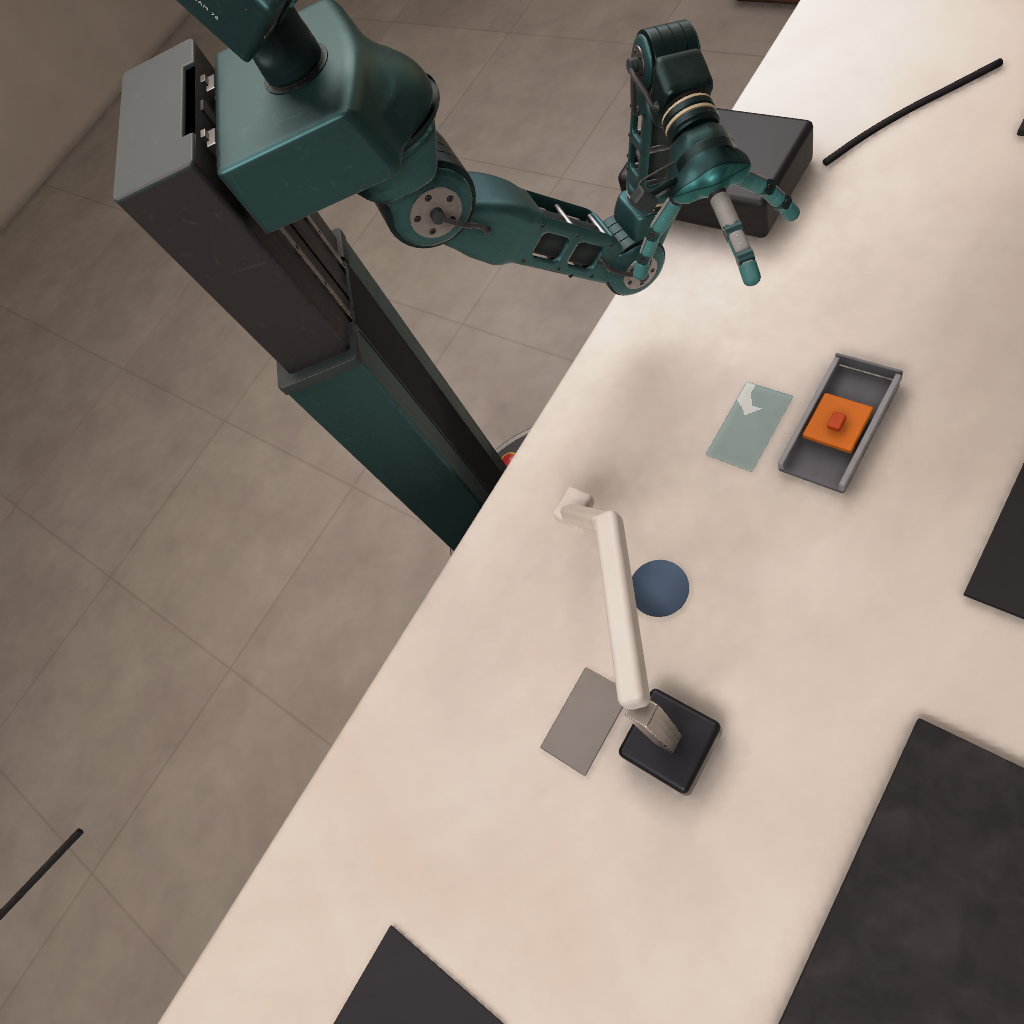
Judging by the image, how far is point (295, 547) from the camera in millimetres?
2180

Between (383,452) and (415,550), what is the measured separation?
37.88 inches

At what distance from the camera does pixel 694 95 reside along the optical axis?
832 mm

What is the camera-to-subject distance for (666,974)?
2.770 ft

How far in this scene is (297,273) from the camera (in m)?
0.844

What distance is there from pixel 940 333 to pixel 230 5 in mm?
939

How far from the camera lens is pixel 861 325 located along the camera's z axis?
3.588 ft

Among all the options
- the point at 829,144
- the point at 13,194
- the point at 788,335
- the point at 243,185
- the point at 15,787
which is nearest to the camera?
the point at 243,185

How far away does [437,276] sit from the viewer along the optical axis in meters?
2.447

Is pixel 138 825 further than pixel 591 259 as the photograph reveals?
Yes

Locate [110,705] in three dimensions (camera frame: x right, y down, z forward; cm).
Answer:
(-113.5, 54.7, 216.0)

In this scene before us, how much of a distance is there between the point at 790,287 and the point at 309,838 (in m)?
1.058

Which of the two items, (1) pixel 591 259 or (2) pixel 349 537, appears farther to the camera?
(2) pixel 349 537

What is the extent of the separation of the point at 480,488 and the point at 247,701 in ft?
3.588

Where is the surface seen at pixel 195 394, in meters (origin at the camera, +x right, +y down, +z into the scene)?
(-1.073, -0.398, 2.590)

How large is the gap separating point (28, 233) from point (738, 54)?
3036 millimetres

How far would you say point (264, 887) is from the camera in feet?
3.397

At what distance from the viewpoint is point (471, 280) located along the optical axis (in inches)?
94.14

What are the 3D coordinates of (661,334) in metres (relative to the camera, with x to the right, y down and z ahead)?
(0.235, -0.278, 1.199)

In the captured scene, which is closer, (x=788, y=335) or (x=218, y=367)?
(x=788, y=335)

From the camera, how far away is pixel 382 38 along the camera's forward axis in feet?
10.243

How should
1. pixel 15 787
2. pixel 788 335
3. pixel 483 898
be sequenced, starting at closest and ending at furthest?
1. pixel 483 898
2. pixel 788 335
3. pixel 15 787

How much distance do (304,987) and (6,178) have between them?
3.803 metres
